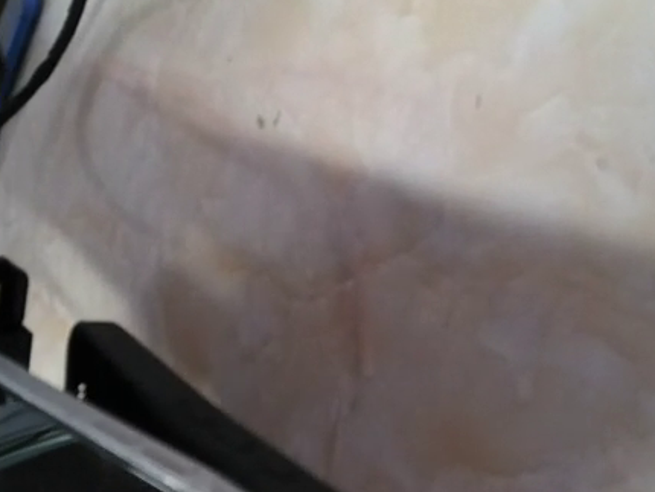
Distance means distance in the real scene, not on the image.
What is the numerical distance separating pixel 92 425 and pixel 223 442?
24 millimetres

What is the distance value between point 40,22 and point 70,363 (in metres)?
0.259

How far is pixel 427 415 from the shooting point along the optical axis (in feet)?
0.579

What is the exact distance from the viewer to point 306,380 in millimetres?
208

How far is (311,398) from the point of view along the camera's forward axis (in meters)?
0.206

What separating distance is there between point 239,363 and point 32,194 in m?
0.191

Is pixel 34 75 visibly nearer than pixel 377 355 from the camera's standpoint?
No

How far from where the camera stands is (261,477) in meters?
0.109

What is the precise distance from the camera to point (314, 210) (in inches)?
8.39

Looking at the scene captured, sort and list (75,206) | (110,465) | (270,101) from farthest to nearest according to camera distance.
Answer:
1. (75,206)
2. (270,101)
3. (110,465)

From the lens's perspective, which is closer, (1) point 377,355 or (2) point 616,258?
(2) point 616,258

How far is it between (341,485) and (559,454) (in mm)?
65

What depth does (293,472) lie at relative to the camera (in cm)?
11.0

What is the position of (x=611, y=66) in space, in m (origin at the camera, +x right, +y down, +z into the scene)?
(0.058, -0.037, 0.151)

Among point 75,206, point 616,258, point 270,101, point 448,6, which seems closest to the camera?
point 616,258

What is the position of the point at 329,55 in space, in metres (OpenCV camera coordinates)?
(0.001, -0.053, 0.216)

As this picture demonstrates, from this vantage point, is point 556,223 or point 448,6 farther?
point 448,6

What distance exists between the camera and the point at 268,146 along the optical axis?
231mm

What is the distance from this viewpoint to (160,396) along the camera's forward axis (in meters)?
0.141

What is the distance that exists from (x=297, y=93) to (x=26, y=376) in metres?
0.116

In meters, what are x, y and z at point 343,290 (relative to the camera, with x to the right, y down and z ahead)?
(0.004, 0.011, 0.201)

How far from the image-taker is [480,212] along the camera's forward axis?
17.2 cm

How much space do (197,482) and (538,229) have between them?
90 millimetres
